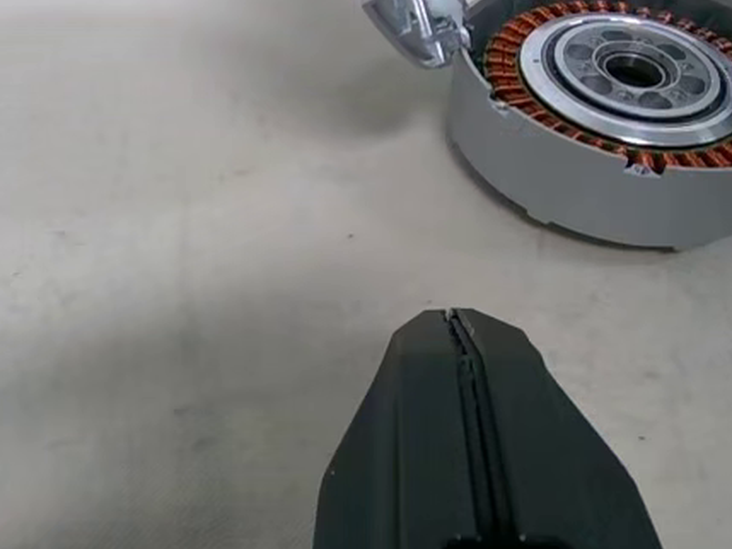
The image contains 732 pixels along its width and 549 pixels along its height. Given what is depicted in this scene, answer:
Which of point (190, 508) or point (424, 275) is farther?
point (424, 275)

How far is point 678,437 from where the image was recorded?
123mm

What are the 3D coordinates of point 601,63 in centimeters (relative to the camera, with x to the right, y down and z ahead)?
(5.9, -5.3, 16.6)

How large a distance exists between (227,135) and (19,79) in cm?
6.4

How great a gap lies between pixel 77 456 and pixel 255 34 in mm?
137

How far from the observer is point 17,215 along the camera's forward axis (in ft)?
0.514

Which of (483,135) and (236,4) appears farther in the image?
(236,4)

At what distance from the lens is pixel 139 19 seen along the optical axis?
209mm

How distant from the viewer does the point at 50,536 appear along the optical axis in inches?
4.39

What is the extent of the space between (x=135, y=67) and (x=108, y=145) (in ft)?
0.112

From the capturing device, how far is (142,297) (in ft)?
0.467

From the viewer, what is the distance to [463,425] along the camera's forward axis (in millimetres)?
68

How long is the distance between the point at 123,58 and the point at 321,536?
170 mm

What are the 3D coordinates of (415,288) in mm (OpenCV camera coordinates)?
(11, 3, 145)

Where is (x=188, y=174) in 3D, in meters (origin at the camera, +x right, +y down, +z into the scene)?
(-0.043, -0.025, 0.167)

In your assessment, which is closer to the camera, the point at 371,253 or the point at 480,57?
the point at 371,253

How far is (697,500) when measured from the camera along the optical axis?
0.115m

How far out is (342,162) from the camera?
171mm

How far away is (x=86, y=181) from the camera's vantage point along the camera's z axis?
0.164 metres

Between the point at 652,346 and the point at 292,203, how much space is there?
8.6 cm

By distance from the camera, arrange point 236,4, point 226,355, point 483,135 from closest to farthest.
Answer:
point 226,355, point 483,135, point 236,4

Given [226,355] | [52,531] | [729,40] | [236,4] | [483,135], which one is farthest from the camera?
[236,4]
